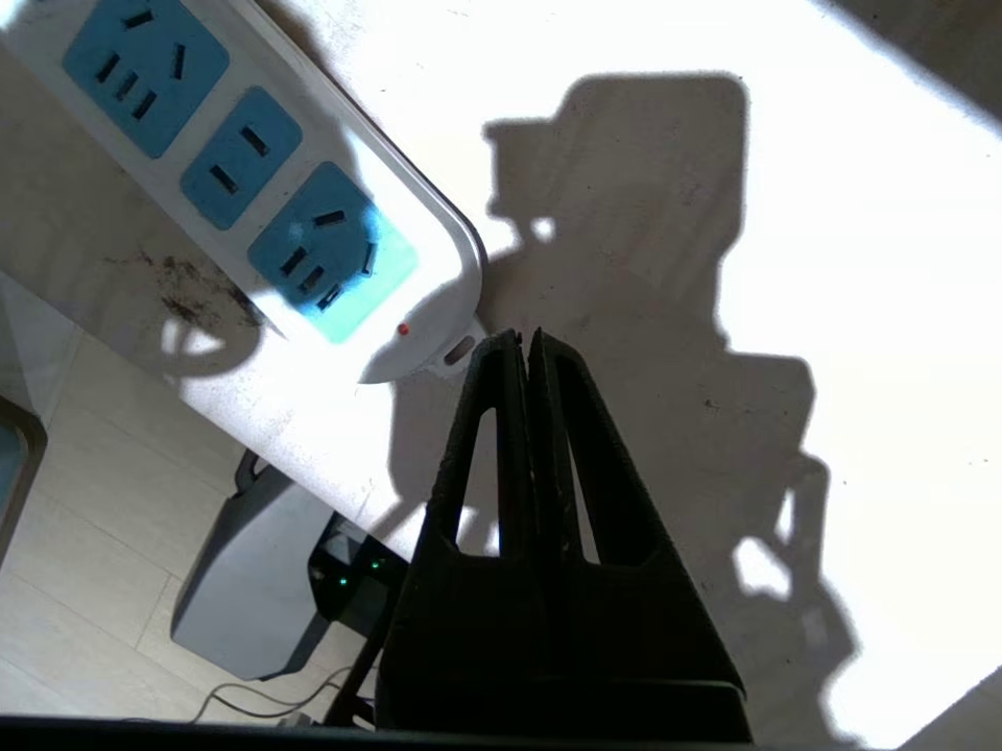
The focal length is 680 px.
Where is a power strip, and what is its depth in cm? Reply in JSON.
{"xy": [182, 76], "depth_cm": 18.6}
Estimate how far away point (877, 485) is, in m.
0.182
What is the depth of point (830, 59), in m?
0.163
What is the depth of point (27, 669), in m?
1.270
